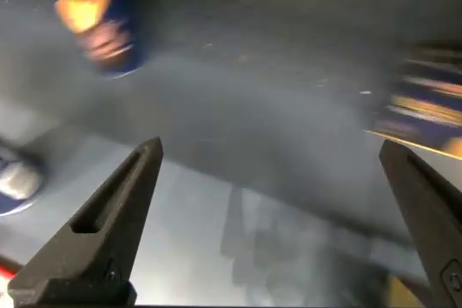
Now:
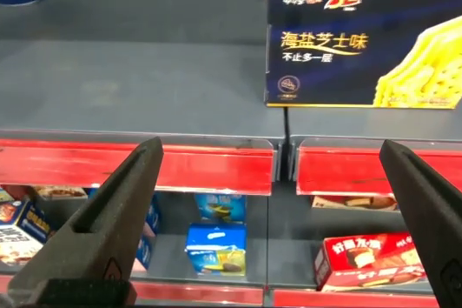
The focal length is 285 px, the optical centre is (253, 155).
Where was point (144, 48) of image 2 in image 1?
[227, 199]
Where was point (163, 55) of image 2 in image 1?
[245, 219]
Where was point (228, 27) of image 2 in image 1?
[319, 190]
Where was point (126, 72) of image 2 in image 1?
[204, 236]
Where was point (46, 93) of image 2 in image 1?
hidden
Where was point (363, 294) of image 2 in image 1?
out of view
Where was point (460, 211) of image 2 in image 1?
on the gripper
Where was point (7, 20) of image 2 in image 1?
[105, 105]
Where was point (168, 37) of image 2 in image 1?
[253, 188]
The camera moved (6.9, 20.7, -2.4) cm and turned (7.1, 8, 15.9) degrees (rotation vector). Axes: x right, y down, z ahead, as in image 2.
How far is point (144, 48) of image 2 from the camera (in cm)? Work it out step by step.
In image 1: (227, 199)
Lens distortion: small
With the camera's turn undone = (227, 199) rotated by (-7.1, -8, -15.9) degrees = (204, 248)
Shift in y = 248 - 48 = 200 px
Pixels from centre = 248 - 155 = 93 px
Depth = (focal length * move down - pixels from centre * move ahead) / shift = (285 * 20.7 - 93 * (-2.4)) / 200 = (5899.5 - (-223.2)) / 200 = 6122.7 / 200 = 30.6 cm
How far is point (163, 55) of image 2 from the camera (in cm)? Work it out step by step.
In image 1: (245, 219)
Lens distortion: small
With the camera's turn undone = (245, 219) rotated by (-7.1, -8, -15.9) degrees = (228, 263)
Shift in y = 263 - 55 = 208 px
Pixels from centre = 263 - 155 = 108 px
Depth = (focal length * move down - pixels from centre * move ahead) / shift = (285 * 20.7 - 108 * (-2.4)) / 208 = (5899.5 - (-259.2)) / 208 = 6158.7 / 208 = 29.6 cm
